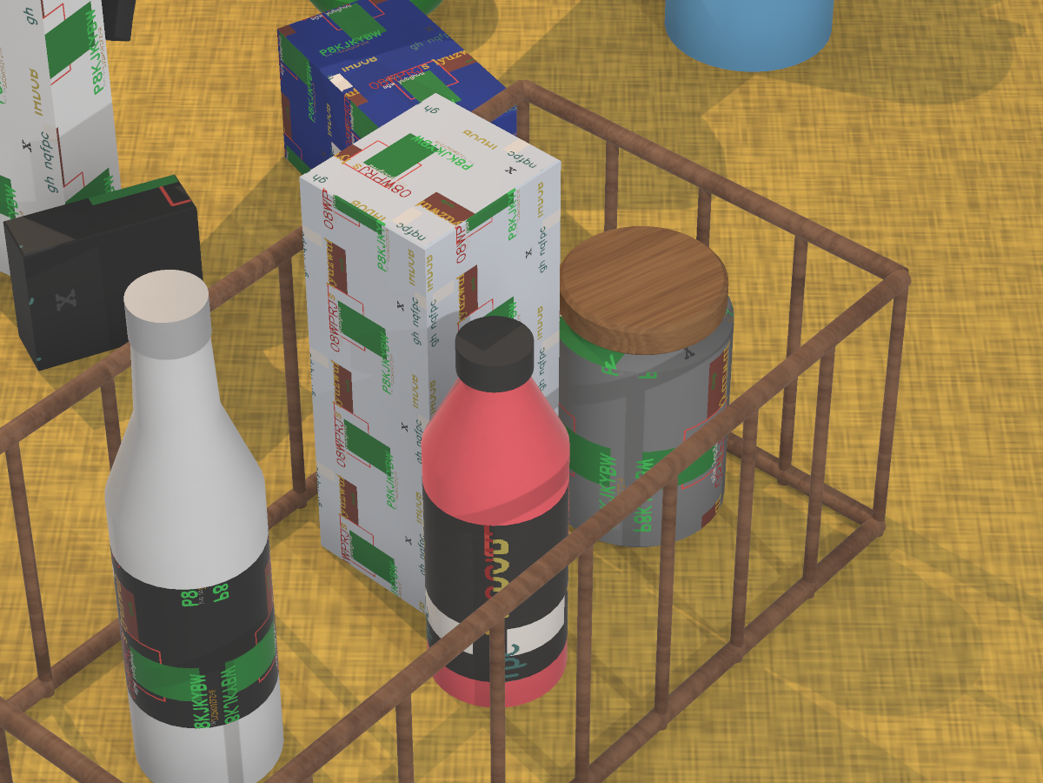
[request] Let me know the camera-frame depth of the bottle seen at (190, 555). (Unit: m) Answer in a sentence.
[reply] The picture puts the bottle seen at (190, 555) at a depth of 1.15 m.
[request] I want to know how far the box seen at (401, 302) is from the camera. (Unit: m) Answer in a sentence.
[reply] Seen from the camera, the box seen at (401, 302) lies at a depth of 1.21 m.
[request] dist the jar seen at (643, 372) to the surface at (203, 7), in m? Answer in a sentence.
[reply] The real-world distance between the jar seen at (643, 372) and the surface at (203, 7) is approximately 0.49 m.
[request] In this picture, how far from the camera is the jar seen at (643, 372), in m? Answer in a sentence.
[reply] The jar seen at (643, 372) sits 1.27 m from the camera.
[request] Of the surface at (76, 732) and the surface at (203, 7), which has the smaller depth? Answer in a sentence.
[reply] Of the surface at (76, 732) and the surface at (203, 7), the lower depth value goes to the surface at (76, 732).
